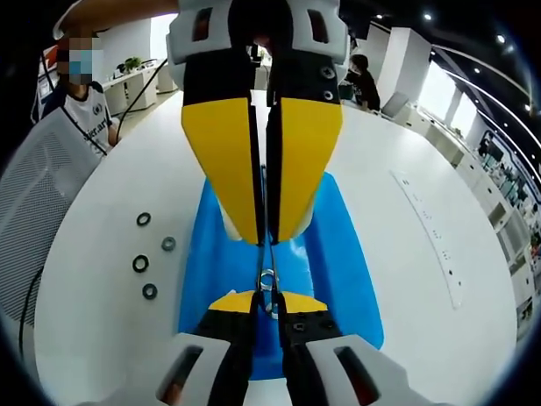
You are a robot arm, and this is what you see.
The blue container at column 338, row 257 closer than point column 330, row 191? True or false?
true

Point column 342, row 224 closer than point column 129, row 134? True or false?
true

Point column 316, row 272 closer than point column 220, row 340? True or false?
false

